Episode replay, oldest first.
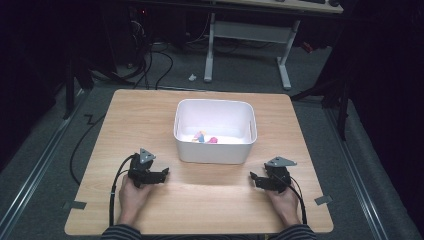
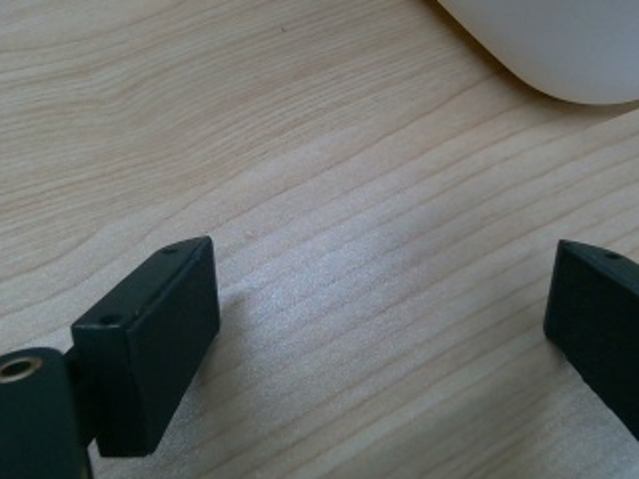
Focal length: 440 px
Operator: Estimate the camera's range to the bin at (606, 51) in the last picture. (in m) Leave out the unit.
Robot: 0.108
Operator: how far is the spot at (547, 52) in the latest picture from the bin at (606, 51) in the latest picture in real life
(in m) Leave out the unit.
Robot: 0.014
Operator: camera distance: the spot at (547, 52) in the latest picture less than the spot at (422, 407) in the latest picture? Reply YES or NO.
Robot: NO.
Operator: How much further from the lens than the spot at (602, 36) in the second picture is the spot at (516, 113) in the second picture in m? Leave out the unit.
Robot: 0.027
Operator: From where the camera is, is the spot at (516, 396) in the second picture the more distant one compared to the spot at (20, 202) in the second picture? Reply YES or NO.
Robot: NO.
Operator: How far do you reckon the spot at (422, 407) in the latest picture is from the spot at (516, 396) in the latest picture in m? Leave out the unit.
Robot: 0.022
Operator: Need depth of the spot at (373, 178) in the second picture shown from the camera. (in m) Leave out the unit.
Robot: 0.124
